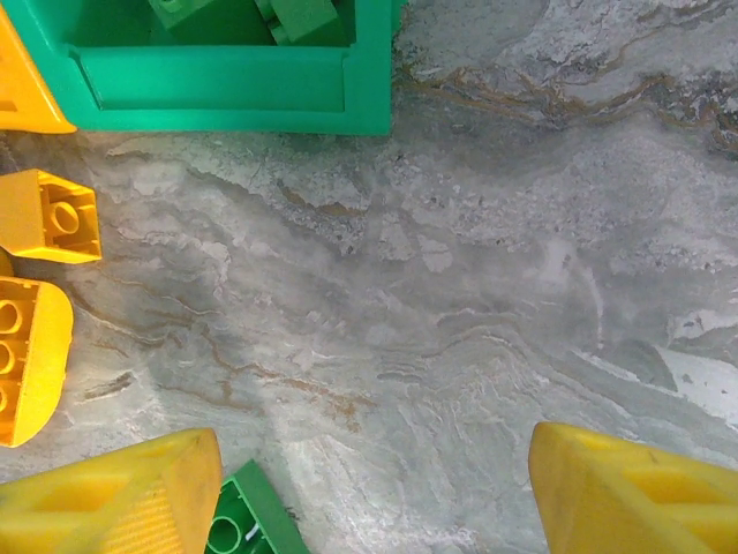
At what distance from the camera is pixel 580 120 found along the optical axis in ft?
0.580

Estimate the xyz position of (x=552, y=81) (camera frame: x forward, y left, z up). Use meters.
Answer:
(0.179, -0.073, 0.079)

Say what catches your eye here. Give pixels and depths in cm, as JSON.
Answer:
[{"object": "green brick", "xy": [254, 519], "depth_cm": 17.0}]

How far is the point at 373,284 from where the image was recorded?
182 millimetres

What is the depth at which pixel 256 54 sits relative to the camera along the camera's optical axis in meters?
0.146

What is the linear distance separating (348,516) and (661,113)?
199 millimetres

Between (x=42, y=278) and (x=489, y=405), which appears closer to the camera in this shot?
(x=489, y=405)

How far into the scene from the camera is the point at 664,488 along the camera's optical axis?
71 millimetres

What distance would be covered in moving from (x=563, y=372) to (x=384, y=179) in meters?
0.103

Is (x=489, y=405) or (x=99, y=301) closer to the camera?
(x=489, y=405)

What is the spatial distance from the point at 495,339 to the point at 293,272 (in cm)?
8.5

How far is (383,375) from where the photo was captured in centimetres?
17.8

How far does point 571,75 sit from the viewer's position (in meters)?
0.178

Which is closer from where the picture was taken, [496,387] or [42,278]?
[496,387]

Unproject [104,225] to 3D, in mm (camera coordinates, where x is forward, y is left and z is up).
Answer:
(198, 118, 23)

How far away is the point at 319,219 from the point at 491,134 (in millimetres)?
78

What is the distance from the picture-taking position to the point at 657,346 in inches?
6.58

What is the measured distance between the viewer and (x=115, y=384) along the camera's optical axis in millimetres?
191
